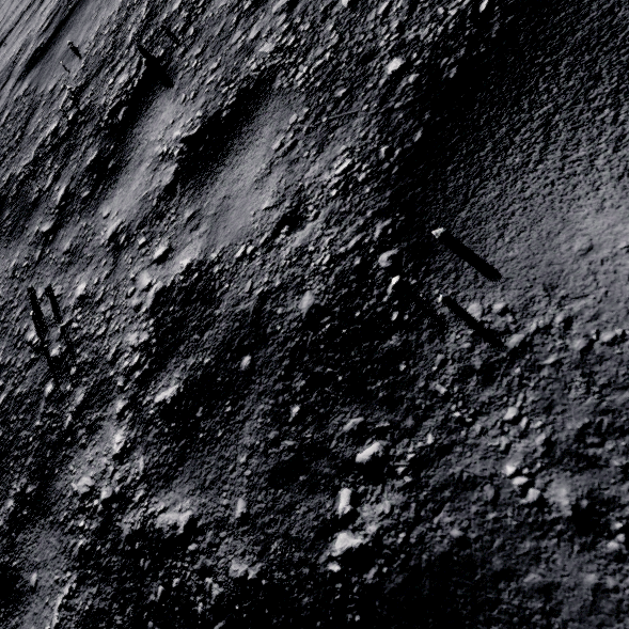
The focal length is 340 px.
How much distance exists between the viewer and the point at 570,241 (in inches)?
30.7

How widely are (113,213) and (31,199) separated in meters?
1.43

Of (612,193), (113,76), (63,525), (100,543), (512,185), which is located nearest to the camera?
(612,193)

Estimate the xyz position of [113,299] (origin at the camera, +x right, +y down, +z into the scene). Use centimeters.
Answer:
(-99, -7, 166)

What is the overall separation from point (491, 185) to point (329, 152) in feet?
1.88

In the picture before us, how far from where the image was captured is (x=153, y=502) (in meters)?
1.15

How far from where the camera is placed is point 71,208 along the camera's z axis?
2.25 metres

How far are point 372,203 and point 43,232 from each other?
8.17ft

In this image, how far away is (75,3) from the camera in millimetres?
3847

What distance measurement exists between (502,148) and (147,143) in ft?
6.14

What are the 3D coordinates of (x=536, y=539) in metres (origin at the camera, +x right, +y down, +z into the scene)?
(0.42, 0.43, 0.66)

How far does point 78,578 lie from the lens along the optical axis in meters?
1.22

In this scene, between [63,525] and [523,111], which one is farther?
[63,525]

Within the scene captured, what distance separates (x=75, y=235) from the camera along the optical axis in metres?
2.10

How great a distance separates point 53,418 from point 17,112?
395 cm

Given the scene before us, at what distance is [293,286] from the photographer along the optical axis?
44.5 inches

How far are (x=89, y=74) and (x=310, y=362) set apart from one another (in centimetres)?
344

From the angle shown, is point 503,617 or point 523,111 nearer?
point 503,617

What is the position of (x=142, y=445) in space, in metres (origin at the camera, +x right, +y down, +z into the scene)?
(-0.65, 0.50, 1.26)

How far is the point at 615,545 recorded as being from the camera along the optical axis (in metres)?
0.61

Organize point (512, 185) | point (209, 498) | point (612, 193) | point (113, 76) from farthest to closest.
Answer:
point (113, 76), point (209, 498), point (512, 185), point (612, 193)

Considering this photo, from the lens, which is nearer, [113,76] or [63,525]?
[63,525]

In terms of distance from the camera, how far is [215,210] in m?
1.46
